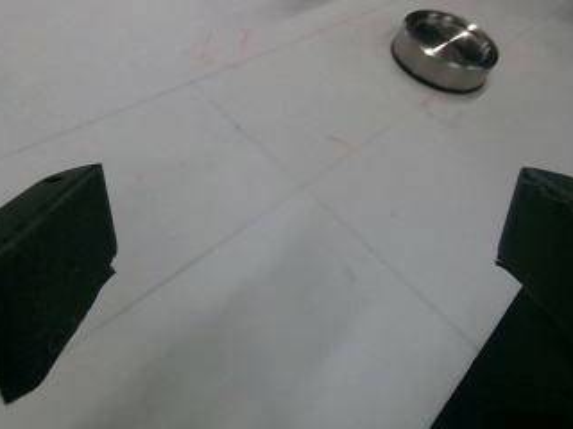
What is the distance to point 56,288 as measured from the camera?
2.69 inches

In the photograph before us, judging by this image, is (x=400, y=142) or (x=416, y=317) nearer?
(x=416, y=317)

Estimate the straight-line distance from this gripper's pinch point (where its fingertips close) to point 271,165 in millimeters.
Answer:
92

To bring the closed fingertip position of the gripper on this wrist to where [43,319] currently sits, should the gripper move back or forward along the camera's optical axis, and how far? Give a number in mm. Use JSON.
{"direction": "back", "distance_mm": 43}

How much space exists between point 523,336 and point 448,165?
0.099 metres

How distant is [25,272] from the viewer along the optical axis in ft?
0.201

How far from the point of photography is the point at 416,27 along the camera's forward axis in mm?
280

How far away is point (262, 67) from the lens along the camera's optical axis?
24.1 centimetres

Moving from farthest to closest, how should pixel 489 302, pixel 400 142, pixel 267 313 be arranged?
pixel 400 142 > pixel 489 302 > pixel 267 313

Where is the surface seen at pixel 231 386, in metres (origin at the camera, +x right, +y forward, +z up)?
(-0.019, 0.135, -0.060)

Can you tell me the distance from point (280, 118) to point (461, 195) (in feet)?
0.356

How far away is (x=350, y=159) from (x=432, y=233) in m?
0.057

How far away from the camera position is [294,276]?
0.165 metres

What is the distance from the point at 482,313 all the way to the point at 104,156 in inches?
7.34

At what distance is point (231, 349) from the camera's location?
0.142 metres

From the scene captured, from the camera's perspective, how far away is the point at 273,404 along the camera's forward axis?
134 mm

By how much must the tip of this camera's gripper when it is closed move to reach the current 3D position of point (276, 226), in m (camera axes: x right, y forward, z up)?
(-0.008, 0.069, -0.010)

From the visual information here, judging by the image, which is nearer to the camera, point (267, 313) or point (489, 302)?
point (267, 313)

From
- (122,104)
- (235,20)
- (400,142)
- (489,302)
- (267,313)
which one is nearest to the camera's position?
(267,313)

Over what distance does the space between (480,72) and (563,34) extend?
0.604 feet

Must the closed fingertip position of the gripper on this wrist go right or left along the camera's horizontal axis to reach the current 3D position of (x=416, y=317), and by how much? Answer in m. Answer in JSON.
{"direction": "right", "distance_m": 0.051}

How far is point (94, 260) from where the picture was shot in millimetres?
79

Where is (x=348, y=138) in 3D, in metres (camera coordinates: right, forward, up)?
(0.035, 0.221, 0.043)

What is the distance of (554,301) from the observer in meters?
0.072

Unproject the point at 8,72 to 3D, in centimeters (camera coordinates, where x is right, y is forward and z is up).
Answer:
(-14.2, 19.6, 7.3)

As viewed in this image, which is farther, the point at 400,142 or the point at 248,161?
the point at 400,142

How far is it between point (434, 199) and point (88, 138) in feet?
0.580
